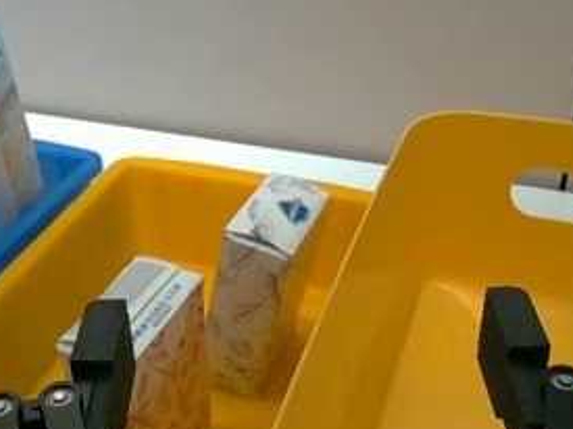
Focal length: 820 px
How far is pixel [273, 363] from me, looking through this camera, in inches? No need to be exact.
17
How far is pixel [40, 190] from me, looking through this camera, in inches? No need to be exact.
19
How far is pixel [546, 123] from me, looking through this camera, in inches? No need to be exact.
18
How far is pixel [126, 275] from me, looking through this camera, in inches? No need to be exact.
14
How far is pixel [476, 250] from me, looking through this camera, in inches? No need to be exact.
20
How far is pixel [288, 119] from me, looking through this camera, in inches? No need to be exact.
25
